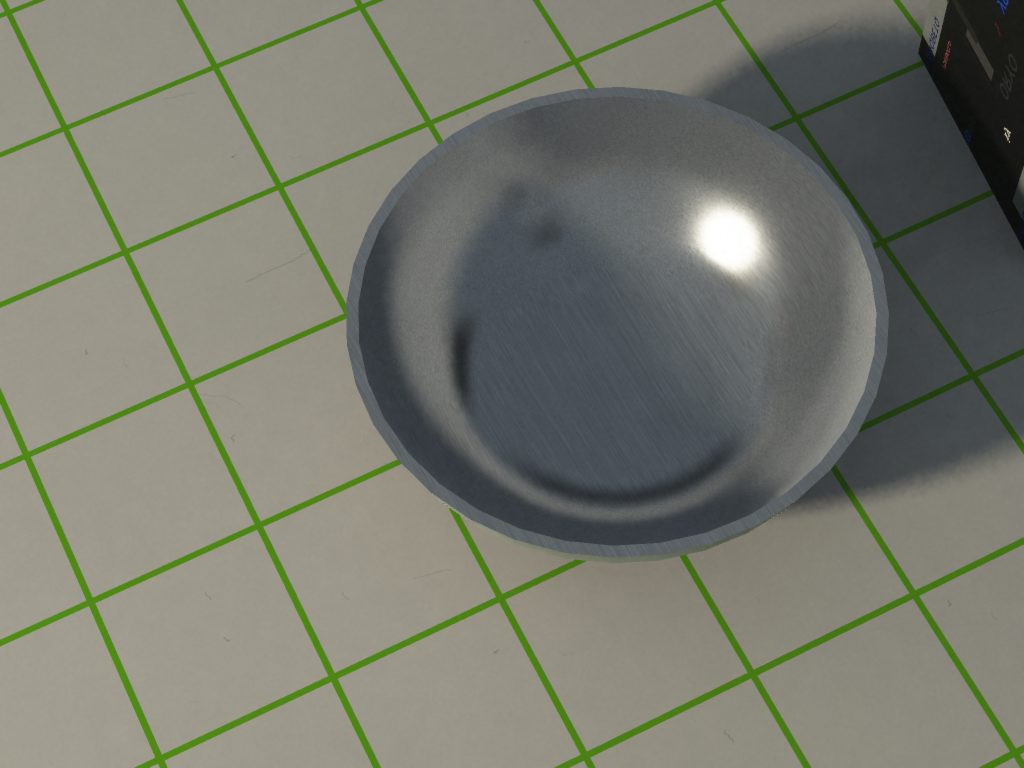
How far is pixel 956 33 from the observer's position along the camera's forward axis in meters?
0.589

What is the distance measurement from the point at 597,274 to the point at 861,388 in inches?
3.52

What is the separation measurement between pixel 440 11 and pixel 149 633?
203 millimetres

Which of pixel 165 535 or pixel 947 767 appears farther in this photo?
pixel 165 535

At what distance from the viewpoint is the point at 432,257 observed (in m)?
0.568

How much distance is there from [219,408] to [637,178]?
12.5 centimetres

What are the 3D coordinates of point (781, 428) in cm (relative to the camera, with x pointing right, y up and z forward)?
(6.8, -1.1, 55.3)

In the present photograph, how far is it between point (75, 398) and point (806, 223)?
19.5 centimetres

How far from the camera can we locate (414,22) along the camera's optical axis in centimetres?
63.1

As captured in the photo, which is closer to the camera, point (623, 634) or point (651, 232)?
point (623, 634)

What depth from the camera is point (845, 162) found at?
0.605 metres

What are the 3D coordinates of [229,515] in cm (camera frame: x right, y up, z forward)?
(-7.2, -3.3, 55.9)

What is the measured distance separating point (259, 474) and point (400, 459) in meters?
0.061

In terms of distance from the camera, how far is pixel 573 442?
0.562 m

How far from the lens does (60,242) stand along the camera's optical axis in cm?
59.9

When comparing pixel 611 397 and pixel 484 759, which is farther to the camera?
pixel 611 397

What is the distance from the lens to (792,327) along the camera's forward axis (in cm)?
56.4

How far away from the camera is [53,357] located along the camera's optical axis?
22.93 inches

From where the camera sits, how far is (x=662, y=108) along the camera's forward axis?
566 mm

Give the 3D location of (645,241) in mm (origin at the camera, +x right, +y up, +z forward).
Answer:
(35, 38, 584)

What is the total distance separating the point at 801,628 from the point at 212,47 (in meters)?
0.238
